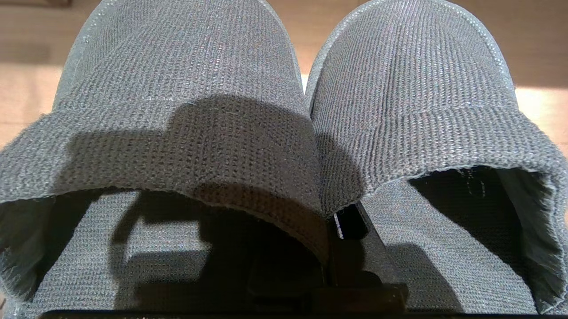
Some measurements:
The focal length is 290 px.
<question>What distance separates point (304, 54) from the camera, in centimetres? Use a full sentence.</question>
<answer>From the lens, point (304, 54) is about 53 centimetres away.</answer>
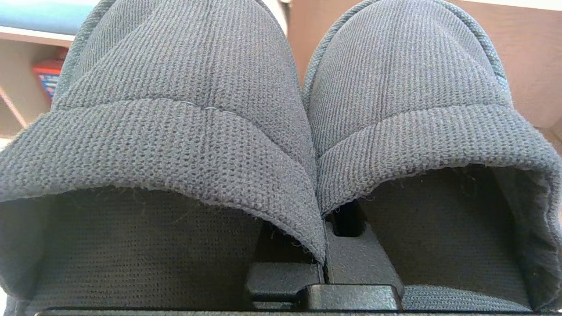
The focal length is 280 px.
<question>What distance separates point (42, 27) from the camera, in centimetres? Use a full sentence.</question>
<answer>From the lens, point (42, 27) is about 66 centimetres away.</answer>
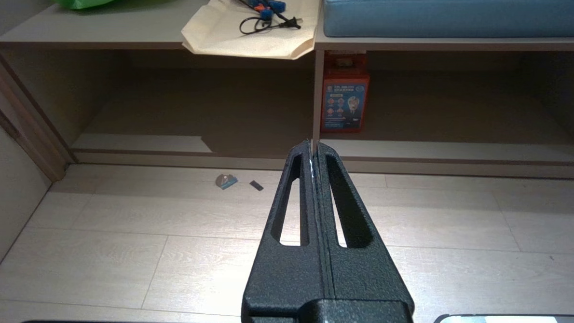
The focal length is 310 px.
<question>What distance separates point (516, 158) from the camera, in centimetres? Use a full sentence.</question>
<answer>From the lens, point (516, 158) is about 90 centimetres away.</answer>
